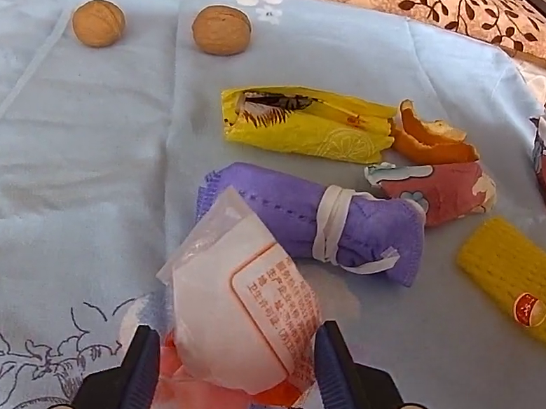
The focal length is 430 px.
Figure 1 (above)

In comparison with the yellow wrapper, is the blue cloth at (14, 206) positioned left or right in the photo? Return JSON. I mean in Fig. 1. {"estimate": "left"}
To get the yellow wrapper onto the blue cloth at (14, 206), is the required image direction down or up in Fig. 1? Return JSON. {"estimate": "down"}
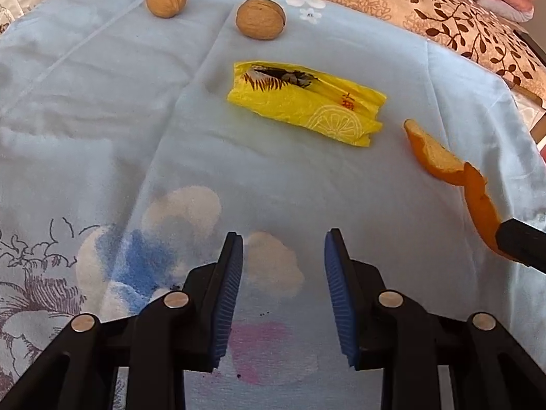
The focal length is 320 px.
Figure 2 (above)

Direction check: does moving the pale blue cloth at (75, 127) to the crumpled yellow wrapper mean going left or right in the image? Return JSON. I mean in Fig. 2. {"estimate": "right"}
